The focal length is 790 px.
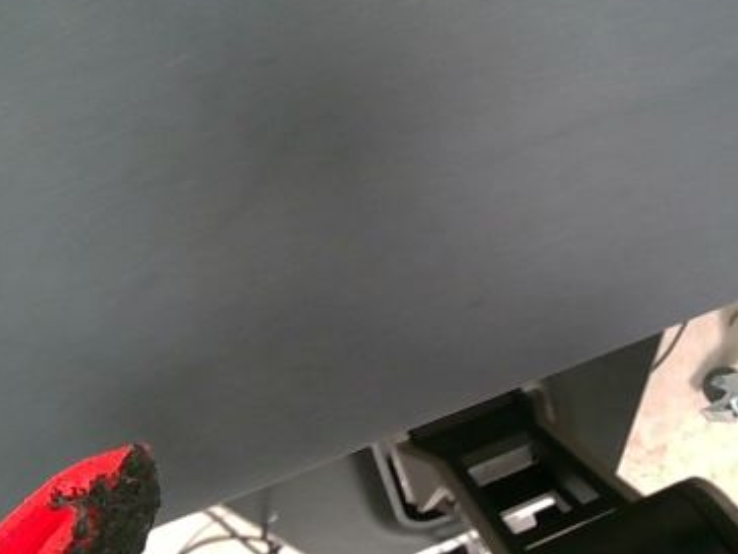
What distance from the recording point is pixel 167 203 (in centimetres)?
15.9

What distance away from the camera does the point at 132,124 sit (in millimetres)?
152

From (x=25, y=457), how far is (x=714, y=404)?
130.3cm

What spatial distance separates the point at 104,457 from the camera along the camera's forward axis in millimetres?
93

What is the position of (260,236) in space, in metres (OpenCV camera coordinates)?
(-0.022, -0.008, 0.166)

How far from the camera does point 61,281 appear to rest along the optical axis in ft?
0.525

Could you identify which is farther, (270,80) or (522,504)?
(522,504)

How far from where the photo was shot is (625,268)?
0.619ft

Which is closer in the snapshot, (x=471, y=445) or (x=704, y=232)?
(x=704, y=232)

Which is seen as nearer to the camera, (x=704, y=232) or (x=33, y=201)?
(x=33, y=201)

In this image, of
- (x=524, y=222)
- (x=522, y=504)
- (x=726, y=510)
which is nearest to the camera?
(x=524, y=222)

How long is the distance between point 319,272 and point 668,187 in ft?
0.279

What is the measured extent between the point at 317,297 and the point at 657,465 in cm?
132.1

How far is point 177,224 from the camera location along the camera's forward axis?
0.528 ft

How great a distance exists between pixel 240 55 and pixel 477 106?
4.9 cm

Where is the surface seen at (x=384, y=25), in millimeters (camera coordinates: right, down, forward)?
(3, -49, 156)

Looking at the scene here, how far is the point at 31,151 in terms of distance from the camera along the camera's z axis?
0.150 metres

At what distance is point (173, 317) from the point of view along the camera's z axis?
0.167 m

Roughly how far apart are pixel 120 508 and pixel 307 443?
0.097 metres

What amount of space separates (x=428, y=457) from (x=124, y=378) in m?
0.603

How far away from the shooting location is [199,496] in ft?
0.604

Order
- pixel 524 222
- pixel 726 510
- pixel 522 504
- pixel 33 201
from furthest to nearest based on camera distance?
1. pixel 522 504
2. pixel 726 510
3. pixel 524 222
4. pixel 33 201

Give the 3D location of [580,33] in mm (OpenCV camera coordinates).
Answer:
(45, -52, 164)
